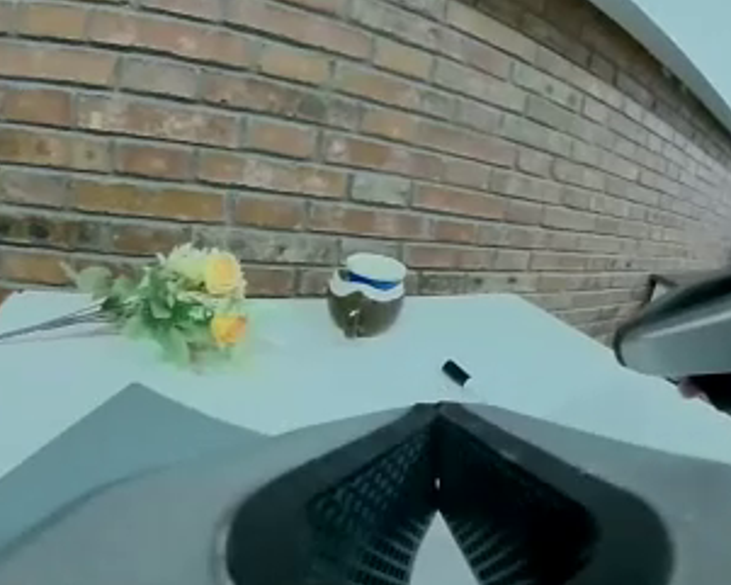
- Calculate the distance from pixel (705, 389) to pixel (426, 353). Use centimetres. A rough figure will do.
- 32 cm
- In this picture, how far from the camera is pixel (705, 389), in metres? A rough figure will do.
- 0.16 m
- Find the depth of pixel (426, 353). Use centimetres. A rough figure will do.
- 45 cm
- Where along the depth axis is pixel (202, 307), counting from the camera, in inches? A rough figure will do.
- 14 in
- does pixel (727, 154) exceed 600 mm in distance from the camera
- yes
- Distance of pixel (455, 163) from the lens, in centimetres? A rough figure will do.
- 66 cm
